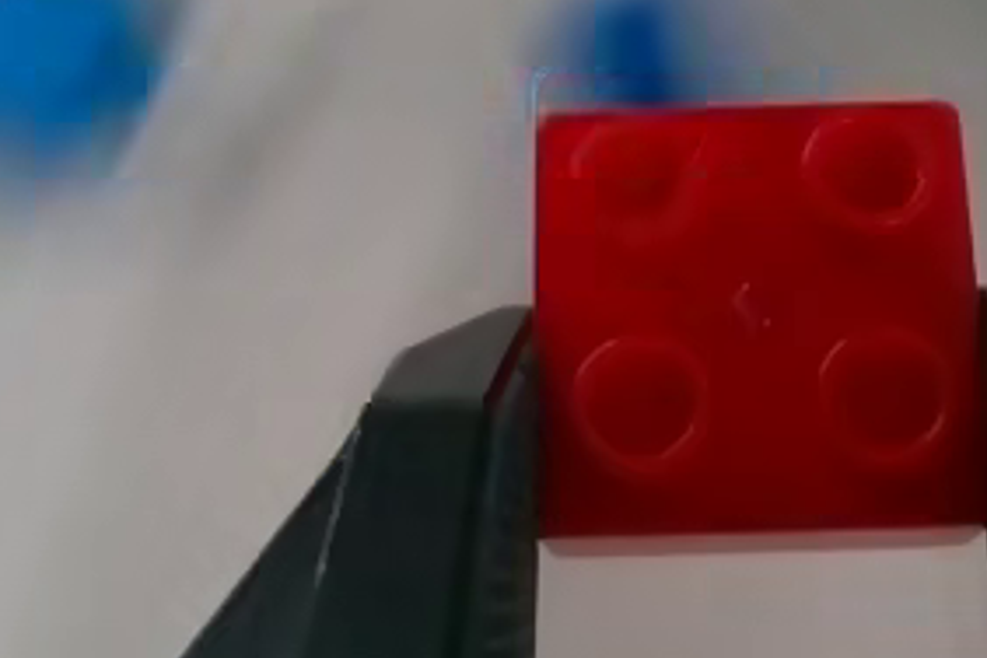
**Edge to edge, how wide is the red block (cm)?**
2.9 cm

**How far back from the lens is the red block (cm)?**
9.2 cm

